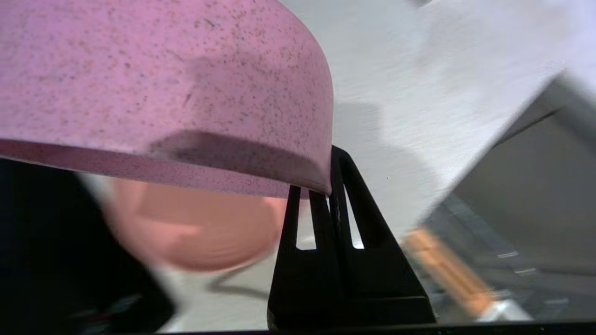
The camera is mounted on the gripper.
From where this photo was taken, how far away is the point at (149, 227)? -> 12.6 in
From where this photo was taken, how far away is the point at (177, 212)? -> 12.8 in
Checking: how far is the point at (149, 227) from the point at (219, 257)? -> 3.2 in
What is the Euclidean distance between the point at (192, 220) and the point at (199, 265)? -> 1.9 in
